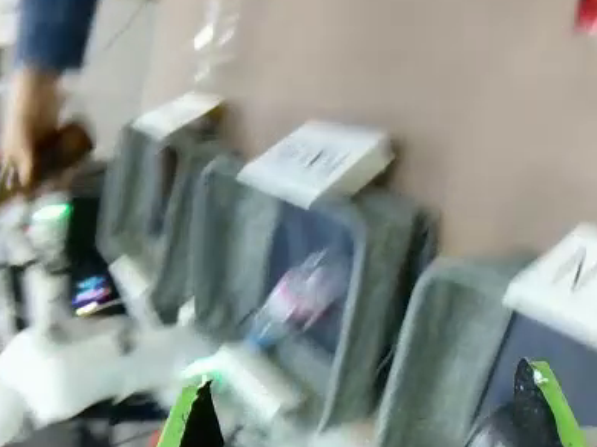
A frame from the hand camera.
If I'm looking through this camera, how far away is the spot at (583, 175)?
40.2 cm.
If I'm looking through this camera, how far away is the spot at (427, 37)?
52.8 cm.
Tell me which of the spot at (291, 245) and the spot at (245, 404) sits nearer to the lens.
The spot at (291, 245).
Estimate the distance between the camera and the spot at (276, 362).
65.2 cm.
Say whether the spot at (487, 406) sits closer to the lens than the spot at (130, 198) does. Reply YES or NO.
YES.
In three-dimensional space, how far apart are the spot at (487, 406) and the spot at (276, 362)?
27.7 cm.
